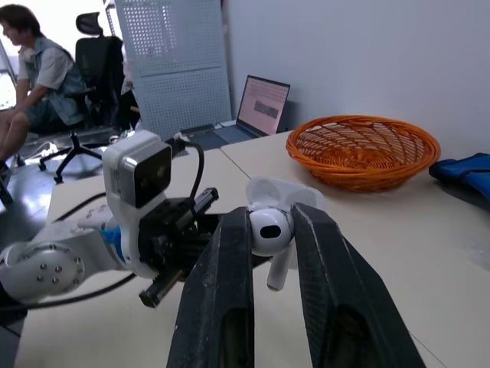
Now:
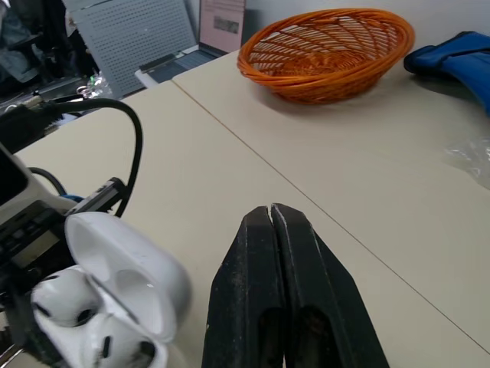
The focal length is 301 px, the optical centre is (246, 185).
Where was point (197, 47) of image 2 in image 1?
[234, 122]
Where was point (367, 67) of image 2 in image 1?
[401, 169]
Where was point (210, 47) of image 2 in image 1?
[248, 124]
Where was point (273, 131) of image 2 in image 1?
hidden
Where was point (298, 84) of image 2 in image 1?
[341, 173]
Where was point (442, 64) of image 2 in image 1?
[464, 177]
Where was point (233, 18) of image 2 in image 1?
[273, 105]
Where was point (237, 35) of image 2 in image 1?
[275, 120]
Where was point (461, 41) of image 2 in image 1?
[479, 160]
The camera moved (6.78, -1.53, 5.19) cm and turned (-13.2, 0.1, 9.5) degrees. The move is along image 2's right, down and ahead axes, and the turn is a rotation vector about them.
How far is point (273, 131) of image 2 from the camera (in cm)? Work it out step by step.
Match in image 1: hidden, so can't triangulate
Depth ≈ 45.1 cm
